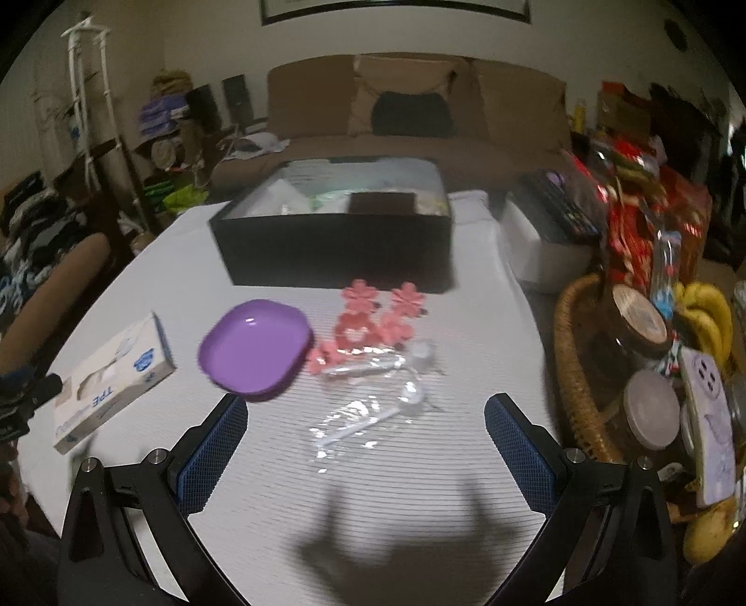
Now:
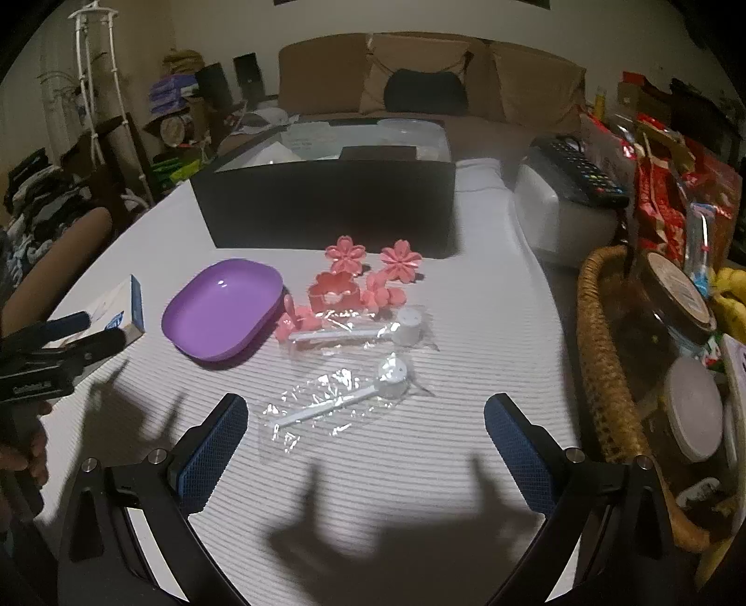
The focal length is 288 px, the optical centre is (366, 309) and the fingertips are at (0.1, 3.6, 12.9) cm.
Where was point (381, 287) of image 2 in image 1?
[395, 325]
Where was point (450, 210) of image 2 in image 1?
[449, 255]
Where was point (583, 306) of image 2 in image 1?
[558, 336]
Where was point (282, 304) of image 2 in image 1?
[311, 342]
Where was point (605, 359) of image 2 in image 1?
[574, 377]
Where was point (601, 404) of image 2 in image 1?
[573, 410]
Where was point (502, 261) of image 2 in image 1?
[492, 293]
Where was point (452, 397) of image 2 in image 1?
[459, 412]
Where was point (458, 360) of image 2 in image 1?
[461, 381]
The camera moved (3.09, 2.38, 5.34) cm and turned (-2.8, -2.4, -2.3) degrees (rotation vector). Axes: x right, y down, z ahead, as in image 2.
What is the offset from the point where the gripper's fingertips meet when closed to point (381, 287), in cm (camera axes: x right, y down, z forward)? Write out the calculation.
In image 1: (395, 325)
Lens distortion: small
With the camera's turn undone = (395, 325) rotated by (2.8, 2.4, 2.3) degrees = (407, 312)
Shift in x = 407 - 381 = 26 px
Pixels from centre = 407 - 366 = 41 px
Depth = (focal length · move right - pixels from centre · move ahead) / shift = (288 · 3.09 - 41 · 5.34) / 26 = (889.92 - 218.94) / 26 = 670.98 / 26 = 25.8 cm
Right of the camera = (x - centre x) · depth / focal length = (381 - 366) · 25.8 / 288 = 1.3 cm
Down from the camera = (y - centre y) · depth / focal length = (287 - 309) · 25.8 / 288 = -2.0 cm
From the fingertips = (right, down, depth) - fingertips = (1.3, -2.0, 25.8) - (0.1, 3.6, 12.9) = (1.2, -5.6, 12.9) cm
Between the fingers? no
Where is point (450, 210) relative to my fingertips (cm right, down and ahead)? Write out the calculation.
In image 1: (449, 255)
Lens distortion: too large to triangulate
Depth by eye ≈ 27.9 cm
Right of the camera ≈ 8.7 cm
Down from the camera ≈ -10.3 cm
From the fingertips = (right, down, depth) - fingertips = (8.7, -10.3, 27.9) - (0.1, 3.6, 12.9) = (8.6, -13.9, 15.0) cm
Between the fingers? no
